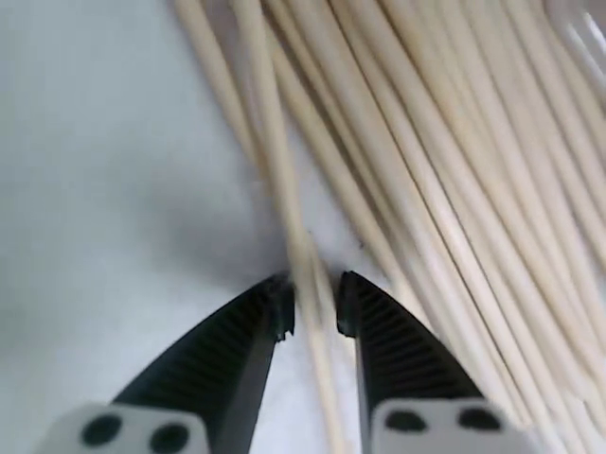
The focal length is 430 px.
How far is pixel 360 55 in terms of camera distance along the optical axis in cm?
12.7

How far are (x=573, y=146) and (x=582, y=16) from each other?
4.0 centimetres

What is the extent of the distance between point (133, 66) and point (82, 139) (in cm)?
2.6

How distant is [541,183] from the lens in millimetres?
144

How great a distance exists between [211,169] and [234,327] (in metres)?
0.05

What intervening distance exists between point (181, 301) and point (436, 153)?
0.314 feet

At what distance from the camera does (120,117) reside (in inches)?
4.95

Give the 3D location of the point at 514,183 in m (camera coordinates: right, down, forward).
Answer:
(0.071, -0.012, 0.142)

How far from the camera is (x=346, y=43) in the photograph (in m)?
0.12

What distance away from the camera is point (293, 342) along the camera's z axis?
5.74 inches

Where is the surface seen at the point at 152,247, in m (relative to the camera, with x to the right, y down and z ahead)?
(-0.046, 0.008, 0.137)

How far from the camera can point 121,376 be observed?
146mm

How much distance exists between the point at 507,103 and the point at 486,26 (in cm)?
2.4

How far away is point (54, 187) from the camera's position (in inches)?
5.04

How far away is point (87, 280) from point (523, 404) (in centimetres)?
16.3

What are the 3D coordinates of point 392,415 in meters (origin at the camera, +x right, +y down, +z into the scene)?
(0.017, 0.035, 0.077)

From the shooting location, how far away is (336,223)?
0.14m

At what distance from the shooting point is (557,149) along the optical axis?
14.2cm
